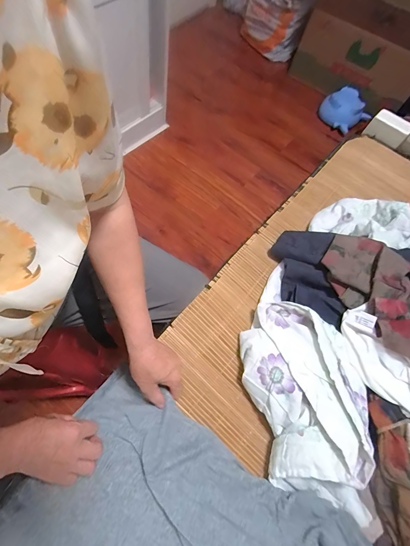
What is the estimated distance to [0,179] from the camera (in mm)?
192

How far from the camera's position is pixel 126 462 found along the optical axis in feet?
1.527

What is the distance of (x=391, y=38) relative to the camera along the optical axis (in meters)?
1.151

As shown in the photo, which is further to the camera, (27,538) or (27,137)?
(27,538)

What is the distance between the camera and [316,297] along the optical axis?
1.902 feet

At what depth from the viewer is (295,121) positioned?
1.437 meters

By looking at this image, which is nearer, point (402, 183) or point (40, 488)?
point (40, 488)

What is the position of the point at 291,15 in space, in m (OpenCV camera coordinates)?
(0.430, -1.311, 1.441)

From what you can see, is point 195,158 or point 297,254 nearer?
point 297,254

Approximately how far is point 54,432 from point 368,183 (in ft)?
2.815

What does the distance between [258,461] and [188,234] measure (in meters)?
0.780

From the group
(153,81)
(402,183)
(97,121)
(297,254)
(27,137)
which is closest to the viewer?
(27,137)

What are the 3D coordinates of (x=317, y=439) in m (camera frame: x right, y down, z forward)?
(0.161, 0.242, 0.464)

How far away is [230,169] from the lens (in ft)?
4.123

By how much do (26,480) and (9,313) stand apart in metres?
0.349

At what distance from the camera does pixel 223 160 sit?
127.4 cm

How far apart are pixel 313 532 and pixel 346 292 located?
368 millimetres

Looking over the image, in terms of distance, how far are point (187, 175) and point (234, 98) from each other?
63.6 cm

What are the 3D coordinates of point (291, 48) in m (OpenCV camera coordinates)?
(0.459, -1.220, 1.552)

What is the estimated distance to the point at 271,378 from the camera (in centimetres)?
48.9

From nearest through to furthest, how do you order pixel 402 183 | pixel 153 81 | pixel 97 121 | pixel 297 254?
pixel 97 121 → pixel 297 254 → pixel 402 183 → pixel 153 81

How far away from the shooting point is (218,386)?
1.721ft

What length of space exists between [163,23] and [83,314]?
1.145 meters
